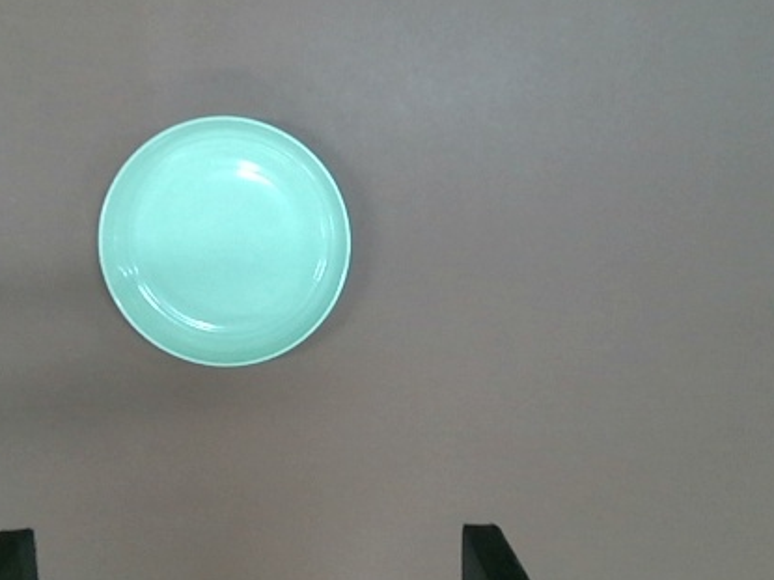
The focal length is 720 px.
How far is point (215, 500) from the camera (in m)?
0.630
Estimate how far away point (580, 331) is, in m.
0.604
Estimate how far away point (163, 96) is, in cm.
57.6
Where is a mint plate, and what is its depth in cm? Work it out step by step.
Location: (226, 243)
Endpoints: (97, 241), (351, 241)
Size in pixels = 351 - 97 = 254 px
Physical size ≈ 20.0 cm
Distance from the camera = focal length · physical size / size in pixels = 720 · 20.0 / 254 = 56.7 cm
